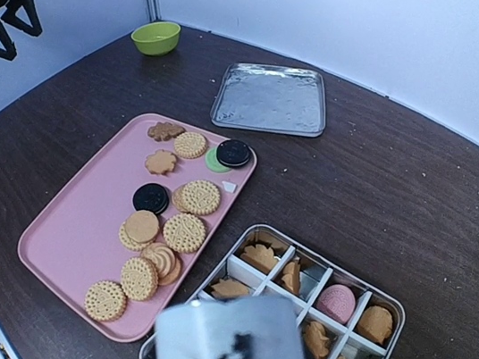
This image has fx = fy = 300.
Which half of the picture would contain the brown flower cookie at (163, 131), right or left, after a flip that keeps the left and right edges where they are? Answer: left
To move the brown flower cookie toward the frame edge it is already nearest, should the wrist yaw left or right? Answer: right
